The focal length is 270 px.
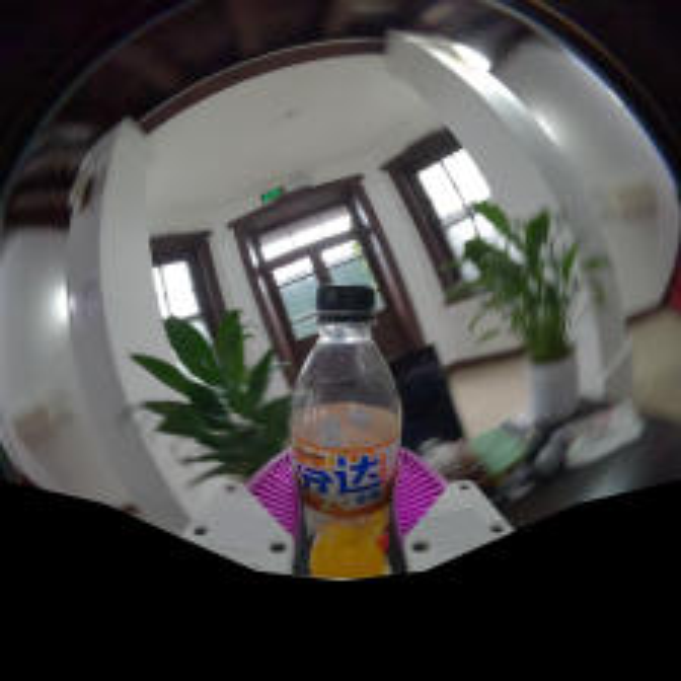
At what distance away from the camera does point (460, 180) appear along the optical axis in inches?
109.62

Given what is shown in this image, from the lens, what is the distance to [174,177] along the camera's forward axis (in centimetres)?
206.7

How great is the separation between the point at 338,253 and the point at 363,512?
3.956m

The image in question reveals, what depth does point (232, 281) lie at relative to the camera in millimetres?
3537

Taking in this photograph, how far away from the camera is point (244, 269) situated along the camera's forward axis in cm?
350.8

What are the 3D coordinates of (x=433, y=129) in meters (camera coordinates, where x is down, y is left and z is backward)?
(-2.806, -1.217, -2.527)

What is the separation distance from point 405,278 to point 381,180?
4.898ft

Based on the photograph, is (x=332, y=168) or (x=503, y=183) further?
(x=332, y=168)

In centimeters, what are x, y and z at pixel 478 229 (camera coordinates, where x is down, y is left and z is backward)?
(-140.3, -175.1, -286.9)

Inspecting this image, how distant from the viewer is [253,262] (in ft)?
11.845

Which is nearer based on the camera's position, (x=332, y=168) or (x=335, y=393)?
(x=335, y=393)

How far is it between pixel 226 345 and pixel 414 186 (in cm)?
383.1

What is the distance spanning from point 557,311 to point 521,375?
90.07 inches

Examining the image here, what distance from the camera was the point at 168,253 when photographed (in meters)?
3.189

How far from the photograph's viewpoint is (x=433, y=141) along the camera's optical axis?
2619mm

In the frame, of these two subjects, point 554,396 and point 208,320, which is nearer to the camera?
point 554,396

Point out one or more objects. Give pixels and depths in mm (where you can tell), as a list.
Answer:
- clear plastic bottle (345, 427)
- dark-framed door (305, 259): 3841 mm

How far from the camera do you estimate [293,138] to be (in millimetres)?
2382
